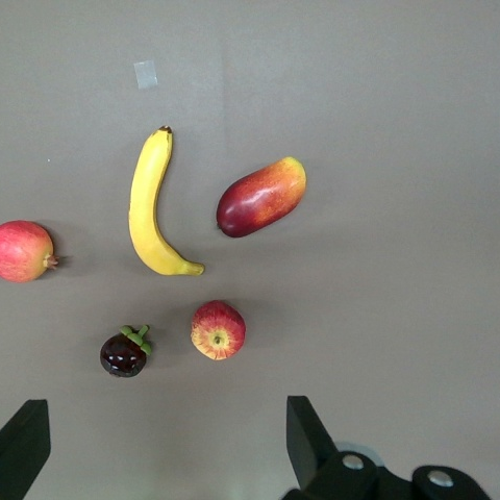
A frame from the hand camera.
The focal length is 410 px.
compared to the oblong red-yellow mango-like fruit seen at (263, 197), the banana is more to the left in this shot.
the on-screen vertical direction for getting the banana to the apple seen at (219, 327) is down
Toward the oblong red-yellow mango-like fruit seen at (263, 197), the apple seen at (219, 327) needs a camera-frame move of 4.8 centimeters to the right, 15.8 centimeters up and 4.4 centimeters back.
